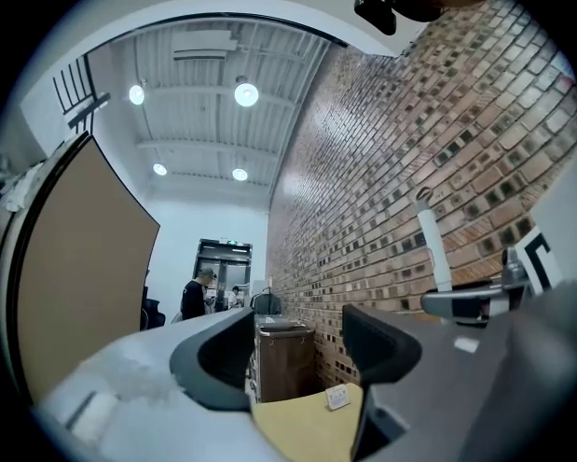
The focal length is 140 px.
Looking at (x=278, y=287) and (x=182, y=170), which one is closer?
(x=278, y=287)

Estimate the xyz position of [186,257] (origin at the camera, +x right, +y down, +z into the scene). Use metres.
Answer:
(-3.419, 0.853, 4.123)

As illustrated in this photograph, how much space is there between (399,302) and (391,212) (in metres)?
0.411

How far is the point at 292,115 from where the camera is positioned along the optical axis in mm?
2891

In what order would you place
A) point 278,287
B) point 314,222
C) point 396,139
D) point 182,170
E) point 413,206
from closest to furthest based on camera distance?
point 413,206 → point 396,139 → point 314,222 → point 278,287 → point 182,170

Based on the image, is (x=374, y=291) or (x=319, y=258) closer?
(x=374, y=291)

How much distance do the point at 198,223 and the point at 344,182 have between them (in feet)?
17.190

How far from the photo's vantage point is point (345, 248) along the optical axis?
2.893ft

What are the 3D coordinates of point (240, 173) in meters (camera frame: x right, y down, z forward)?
(-1.583, -1.922, 4.382)

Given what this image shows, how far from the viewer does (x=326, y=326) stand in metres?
0.925

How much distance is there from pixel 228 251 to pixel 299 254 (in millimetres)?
3776

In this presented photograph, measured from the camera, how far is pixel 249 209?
5.462 metres

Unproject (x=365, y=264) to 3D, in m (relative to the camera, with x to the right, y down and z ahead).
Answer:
(0.419, 0.182, 0.688)

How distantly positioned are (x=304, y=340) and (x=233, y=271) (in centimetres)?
419.8

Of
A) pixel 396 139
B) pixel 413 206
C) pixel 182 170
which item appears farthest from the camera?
pixel 182 170

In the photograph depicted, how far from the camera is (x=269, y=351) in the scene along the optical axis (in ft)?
2.513

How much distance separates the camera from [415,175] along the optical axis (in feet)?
1.471

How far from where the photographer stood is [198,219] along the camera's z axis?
4711mm

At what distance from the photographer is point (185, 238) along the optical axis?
170.44 inches

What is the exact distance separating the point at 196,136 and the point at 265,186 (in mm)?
3259

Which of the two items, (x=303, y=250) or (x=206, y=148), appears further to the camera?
(x=206, y=148)

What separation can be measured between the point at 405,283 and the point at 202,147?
553.5 centimetres

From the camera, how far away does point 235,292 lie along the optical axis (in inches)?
156.84
